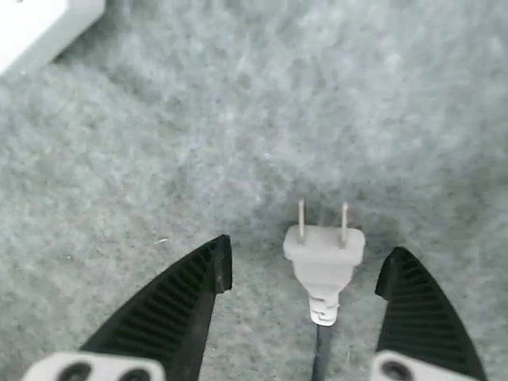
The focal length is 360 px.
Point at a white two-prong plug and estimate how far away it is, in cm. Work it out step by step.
Location: (325, 256)
Edges: (297, 279), (364, 250)
Size in the image = sqrt((364 - 297)^2 + (279 - 250)^2) = 73 px
Physical size ≈ 2.5 cm
Depth = focal length * physical size / size in the image = 360 * 2.5 / 73 = 12.3 cm
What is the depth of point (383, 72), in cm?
9.6
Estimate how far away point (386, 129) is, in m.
0.103
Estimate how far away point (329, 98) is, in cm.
10.0
